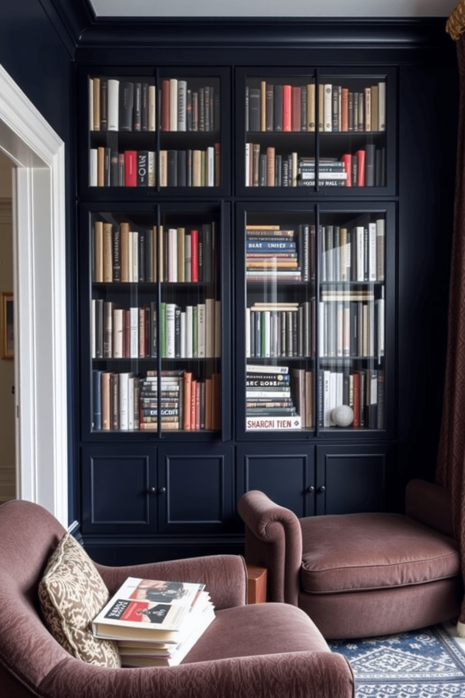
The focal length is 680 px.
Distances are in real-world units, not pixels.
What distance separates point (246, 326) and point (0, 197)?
2.83 metres

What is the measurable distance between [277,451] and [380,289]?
1046mm

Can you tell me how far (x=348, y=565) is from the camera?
2.91m

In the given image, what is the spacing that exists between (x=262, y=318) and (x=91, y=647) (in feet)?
7.28

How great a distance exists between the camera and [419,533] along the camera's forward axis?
10.5 ft

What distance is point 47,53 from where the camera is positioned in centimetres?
309

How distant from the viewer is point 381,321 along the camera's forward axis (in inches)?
146

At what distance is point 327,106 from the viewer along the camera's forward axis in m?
3.69

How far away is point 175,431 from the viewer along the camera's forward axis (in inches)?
145

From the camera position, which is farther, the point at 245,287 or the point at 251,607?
the point at 245,287

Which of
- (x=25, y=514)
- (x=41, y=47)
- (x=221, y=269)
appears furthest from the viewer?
(x=221, y=269)

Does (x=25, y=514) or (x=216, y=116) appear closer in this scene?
(x=25, y=514)

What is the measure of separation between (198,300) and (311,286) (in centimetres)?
62

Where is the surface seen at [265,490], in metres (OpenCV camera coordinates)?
(0.18, 0.77, 3.70)

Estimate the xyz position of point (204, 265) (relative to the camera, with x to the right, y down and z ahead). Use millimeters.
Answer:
(-154, -456, 3709)

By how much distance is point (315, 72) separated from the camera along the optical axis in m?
3.65

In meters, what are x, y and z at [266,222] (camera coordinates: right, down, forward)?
(0.18, -0.68, 3.69)

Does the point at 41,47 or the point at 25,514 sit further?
the point at 41,47

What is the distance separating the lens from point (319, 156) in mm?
3676

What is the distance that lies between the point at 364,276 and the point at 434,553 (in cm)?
148

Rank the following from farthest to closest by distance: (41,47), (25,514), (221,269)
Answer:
(221,269)
(41,47)
(25,514)

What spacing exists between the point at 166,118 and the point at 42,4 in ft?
2.87

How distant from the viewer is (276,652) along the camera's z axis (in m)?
1.90
